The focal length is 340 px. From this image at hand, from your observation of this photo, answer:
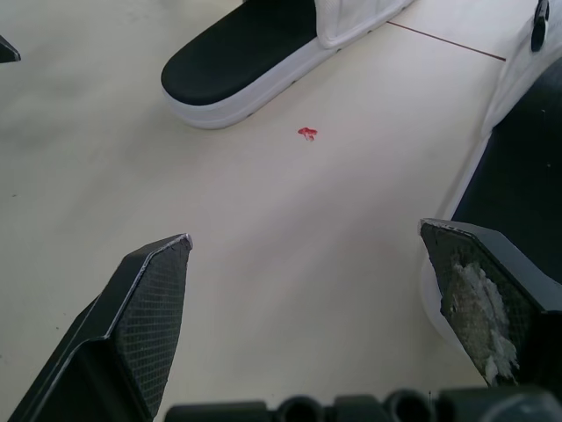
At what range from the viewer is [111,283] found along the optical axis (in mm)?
69

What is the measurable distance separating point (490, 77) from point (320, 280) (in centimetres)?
16.3

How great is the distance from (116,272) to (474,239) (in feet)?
0.26

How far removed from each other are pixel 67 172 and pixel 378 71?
0.717 ft

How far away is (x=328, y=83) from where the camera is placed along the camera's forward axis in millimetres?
225

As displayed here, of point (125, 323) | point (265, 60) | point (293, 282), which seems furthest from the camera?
point (265, 60)

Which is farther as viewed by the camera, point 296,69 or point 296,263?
point 296,69

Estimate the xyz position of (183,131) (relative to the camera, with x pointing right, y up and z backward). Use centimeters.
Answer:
(-6.7, 5.5, -22.7)

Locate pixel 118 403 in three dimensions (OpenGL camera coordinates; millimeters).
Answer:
(-30, -34, -61)

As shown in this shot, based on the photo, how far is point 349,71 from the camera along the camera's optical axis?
227mm

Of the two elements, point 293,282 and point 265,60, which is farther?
point 265,60

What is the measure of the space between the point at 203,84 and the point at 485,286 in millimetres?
209

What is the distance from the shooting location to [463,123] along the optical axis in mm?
187

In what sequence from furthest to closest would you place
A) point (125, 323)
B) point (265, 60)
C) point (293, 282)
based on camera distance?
point (265, 60), point (293, 282), point (125, 323)

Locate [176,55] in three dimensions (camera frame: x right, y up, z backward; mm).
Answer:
(-79, 116, -250)

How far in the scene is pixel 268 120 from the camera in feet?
0.72

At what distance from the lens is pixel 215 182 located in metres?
0.20

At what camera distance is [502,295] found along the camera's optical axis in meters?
0.07

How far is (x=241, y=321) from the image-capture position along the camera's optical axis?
146 millimetres

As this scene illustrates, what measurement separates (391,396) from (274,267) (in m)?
0.10

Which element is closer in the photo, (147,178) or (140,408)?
(140,408)

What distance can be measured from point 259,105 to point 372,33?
0.333 feet

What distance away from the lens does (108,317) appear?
0.06 metres
